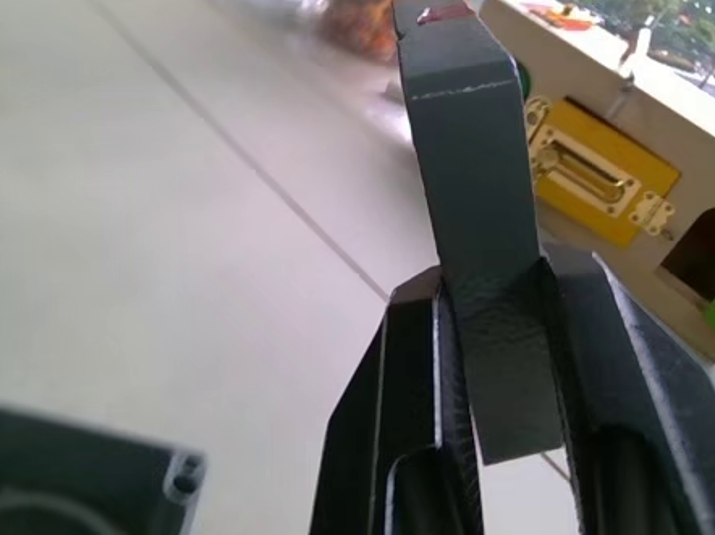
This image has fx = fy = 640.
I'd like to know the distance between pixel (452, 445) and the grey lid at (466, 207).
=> 0.036 m
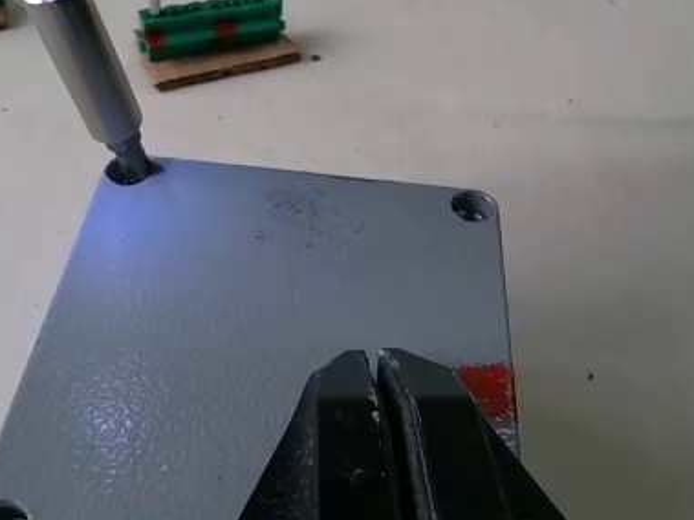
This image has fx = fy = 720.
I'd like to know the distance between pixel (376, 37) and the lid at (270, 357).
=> 0.177 m
